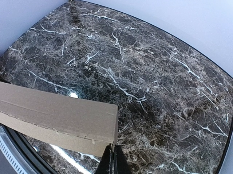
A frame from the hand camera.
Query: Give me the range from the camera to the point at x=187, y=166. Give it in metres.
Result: From the lens, the point at x=187, y=166 is about 0.287 m away.
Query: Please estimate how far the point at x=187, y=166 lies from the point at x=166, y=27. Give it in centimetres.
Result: The Euclidean distance from the point at x=187, y=166 to the point at x=166, y=27 measures 59.6 cm.
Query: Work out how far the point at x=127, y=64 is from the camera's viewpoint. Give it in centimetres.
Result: From the viewpoint of this photo, the point at x=127, y=64 is 43.7 cm away.
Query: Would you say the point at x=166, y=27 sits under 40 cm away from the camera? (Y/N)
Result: N.
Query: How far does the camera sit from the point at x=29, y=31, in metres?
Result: The estimated depth of the point at x=29, y=31 from the camera is 0.539 m.
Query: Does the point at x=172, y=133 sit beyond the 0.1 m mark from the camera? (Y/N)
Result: Y.
